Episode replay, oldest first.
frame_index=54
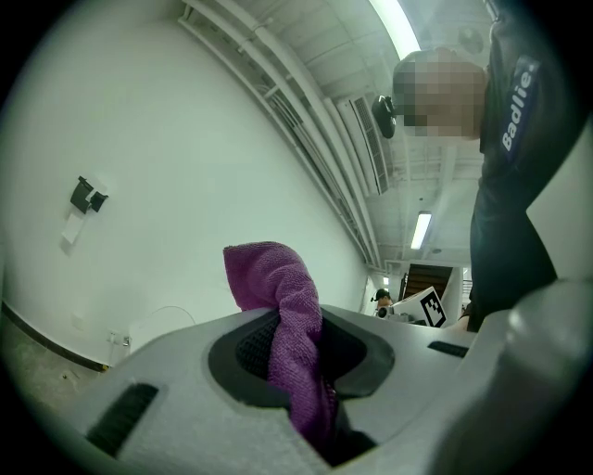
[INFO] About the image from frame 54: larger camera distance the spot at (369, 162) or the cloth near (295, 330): the spot at (369, 162)
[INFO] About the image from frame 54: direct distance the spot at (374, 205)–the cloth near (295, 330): 2.7 meters
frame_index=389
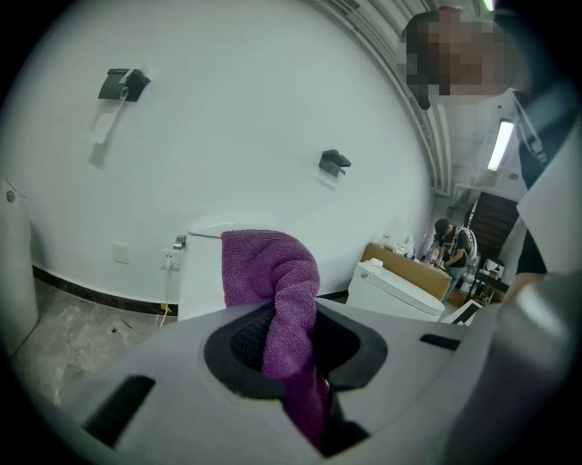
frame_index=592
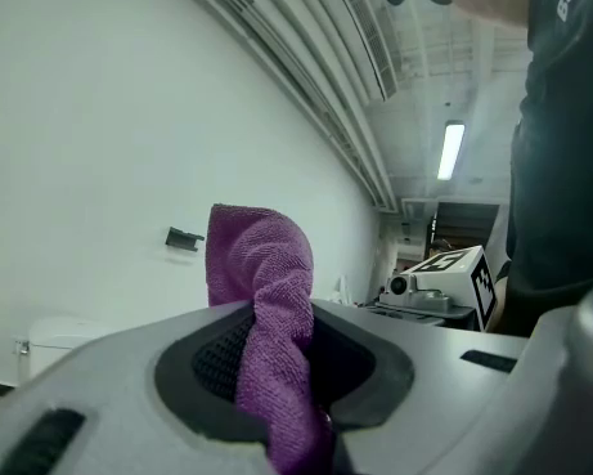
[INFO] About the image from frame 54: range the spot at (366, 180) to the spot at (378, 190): 0.2 meters
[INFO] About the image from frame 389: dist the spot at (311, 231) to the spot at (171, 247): 0.8 meters
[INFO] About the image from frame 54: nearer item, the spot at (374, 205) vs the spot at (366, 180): the spot at (366, 180)
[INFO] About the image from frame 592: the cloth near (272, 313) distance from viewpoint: 0.1 meters
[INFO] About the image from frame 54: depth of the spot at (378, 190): 1.7 meters
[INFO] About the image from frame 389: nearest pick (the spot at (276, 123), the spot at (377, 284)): the spot at (276, 123)
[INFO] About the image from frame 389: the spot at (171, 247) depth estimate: 0.5 meters
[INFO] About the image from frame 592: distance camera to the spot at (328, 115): 1.8 meters
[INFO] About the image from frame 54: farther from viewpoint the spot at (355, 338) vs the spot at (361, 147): the spot at (361, 147)
